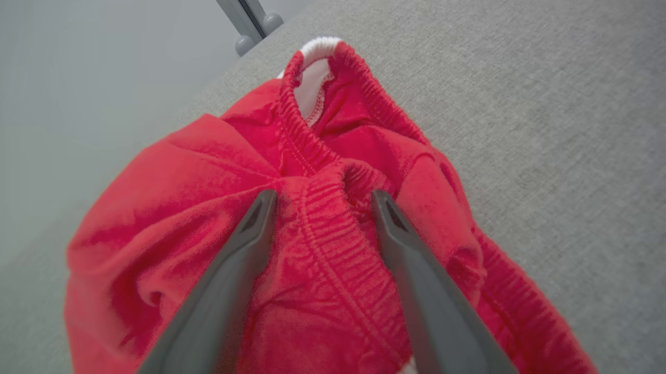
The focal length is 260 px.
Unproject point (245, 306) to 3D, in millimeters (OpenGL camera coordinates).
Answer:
(-25, -37, -72)

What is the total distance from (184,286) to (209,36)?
50.8cm

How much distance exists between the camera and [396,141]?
0.361 ft

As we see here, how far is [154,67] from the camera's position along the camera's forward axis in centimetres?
44.6

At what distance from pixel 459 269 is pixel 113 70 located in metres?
0.572

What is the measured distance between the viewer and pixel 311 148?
111mm

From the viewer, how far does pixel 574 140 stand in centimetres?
10.9

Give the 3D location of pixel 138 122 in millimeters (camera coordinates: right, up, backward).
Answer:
(-385, 112, -497)

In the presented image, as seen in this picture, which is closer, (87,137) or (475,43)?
(475,43)

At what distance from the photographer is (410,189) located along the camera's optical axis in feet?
0.310

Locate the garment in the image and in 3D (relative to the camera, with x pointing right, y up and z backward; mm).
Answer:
[156,218], at (-63, -14, -91)

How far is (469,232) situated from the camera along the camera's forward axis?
3.25 inches

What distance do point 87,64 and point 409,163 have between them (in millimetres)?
547

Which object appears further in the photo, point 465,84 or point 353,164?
point 465,84

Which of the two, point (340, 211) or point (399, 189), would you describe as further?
point (399, 189)

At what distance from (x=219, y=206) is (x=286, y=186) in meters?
0.026

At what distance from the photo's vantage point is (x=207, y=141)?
11.2 centimetres

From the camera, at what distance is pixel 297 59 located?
0.119 m
